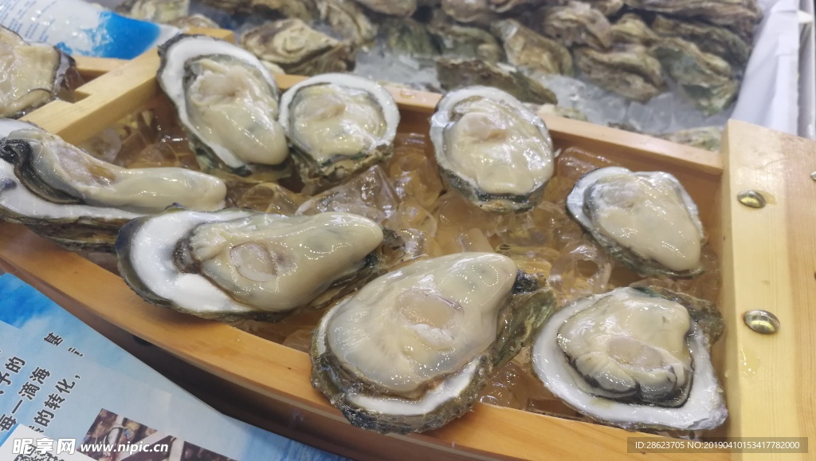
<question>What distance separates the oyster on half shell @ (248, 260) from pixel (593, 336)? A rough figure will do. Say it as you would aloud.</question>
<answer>sixteen centimetres</answer>
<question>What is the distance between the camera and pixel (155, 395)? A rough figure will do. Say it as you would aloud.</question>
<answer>thirty centimetres</answer>
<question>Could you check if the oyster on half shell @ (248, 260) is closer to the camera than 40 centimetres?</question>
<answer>yes</answer>
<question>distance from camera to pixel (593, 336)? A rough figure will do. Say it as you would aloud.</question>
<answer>twenty-nine centimetres</answer>
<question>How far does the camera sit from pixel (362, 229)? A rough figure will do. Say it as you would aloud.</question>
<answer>thirty-one centimetres</answer>
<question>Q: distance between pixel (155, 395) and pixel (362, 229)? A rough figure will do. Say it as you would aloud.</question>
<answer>twelve centimetres</answer>
